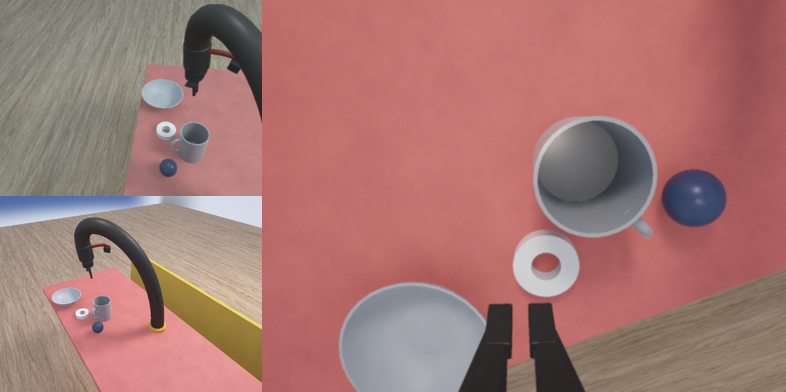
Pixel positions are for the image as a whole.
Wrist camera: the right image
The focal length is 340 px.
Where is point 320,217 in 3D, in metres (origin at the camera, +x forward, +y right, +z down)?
(0.371, -0.223, 0.024)

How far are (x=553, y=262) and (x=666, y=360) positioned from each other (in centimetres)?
102.1

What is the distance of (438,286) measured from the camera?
33.5 centimetres

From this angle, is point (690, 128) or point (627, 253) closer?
point (690, 128)

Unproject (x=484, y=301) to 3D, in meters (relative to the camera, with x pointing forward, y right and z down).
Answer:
(0.390, -0.046, 0.122)

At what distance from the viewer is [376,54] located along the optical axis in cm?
33.2

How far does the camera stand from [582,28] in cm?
32.3

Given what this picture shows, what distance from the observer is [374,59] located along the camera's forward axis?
1.092 feet

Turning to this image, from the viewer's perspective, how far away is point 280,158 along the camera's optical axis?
0.357 metres

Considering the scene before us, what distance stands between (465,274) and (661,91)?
11.16 inches

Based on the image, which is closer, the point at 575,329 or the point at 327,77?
the point at 327,77

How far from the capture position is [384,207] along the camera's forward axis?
36.7cm

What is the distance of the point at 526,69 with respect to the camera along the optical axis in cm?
33.2

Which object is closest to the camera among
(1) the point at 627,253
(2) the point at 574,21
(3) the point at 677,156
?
(2) the point at 574,21

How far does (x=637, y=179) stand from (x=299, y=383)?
468 mm

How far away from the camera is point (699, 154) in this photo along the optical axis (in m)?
0.347

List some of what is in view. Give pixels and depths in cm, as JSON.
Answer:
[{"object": "bowl", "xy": [410, 338], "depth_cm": 39.8}, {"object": "ball", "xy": [693, 197], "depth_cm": 30.3}, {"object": "mug", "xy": [594, 175], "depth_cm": 35.0}]

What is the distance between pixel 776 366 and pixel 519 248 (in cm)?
128.4
